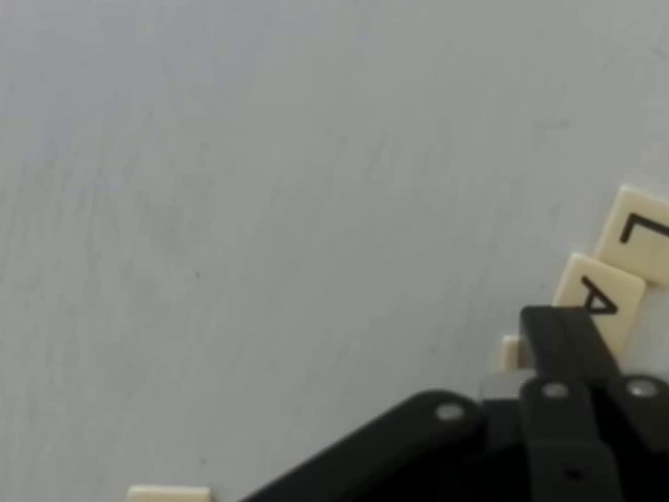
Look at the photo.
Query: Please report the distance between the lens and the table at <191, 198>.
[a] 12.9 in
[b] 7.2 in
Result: b
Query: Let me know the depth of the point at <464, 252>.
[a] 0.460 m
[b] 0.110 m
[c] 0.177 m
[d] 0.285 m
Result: c
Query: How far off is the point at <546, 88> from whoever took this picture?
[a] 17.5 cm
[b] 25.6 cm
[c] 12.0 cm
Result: a
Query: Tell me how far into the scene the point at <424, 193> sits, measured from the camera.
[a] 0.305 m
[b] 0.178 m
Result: b
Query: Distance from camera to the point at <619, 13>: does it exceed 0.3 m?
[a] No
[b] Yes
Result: a
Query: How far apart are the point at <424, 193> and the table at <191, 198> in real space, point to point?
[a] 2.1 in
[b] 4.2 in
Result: a
